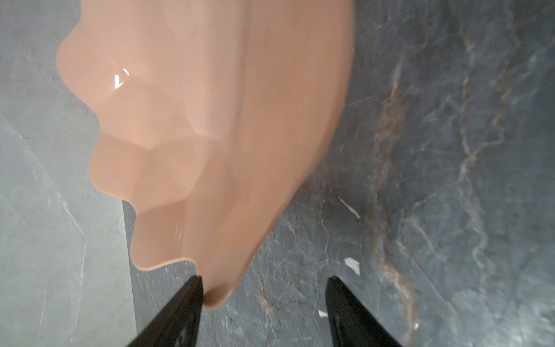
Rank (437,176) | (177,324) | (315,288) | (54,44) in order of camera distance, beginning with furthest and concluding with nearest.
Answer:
(54,44)
(315,288)
(437,176)
(177,324)

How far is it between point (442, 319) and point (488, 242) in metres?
0.043

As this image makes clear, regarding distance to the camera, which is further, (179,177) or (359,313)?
(179,177)

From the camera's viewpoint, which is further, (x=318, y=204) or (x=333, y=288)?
(x=318, y=204)

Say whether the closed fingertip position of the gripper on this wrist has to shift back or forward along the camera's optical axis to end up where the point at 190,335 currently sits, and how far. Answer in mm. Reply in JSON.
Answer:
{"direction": "back", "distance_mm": 31}

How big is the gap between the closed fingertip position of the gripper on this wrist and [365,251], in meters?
0.062

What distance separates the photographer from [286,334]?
165mm

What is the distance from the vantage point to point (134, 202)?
0.176 m

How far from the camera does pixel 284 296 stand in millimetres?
158

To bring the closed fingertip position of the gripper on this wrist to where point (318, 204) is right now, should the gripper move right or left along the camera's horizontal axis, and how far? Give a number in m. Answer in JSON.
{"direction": "right", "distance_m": 0.035}

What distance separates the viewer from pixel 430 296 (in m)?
0.096

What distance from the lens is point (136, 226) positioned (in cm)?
16.3

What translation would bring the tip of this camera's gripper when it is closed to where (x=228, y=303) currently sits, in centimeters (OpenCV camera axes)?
(-3.9, 8.2, 11.8)

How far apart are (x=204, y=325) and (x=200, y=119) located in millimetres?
252

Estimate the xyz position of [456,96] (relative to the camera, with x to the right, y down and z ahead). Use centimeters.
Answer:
(7.6, -2.9, 7.7)

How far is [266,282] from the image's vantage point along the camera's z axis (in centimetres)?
16.7

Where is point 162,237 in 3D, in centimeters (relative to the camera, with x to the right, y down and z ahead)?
(-8.1, 4.7, 15.3)

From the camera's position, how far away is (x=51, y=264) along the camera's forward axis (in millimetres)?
350

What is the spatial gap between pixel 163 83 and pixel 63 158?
0.889ft

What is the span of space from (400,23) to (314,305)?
162 millimetres

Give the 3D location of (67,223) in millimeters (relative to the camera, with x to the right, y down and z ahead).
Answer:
(-354, 84, 347)

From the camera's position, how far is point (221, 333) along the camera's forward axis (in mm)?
235

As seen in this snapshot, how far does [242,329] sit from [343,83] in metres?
0.232

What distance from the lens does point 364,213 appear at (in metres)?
0.107

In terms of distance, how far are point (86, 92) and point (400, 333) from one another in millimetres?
297

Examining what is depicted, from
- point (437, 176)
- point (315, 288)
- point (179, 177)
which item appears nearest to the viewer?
point (437, 176)

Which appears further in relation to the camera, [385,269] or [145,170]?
[145,170]
